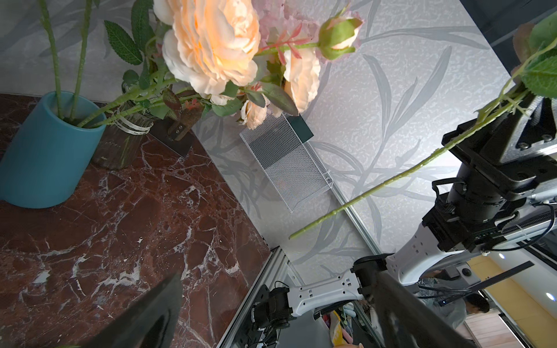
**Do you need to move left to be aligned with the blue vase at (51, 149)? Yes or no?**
Yes.

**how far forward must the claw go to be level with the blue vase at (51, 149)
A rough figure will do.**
8 in or so.

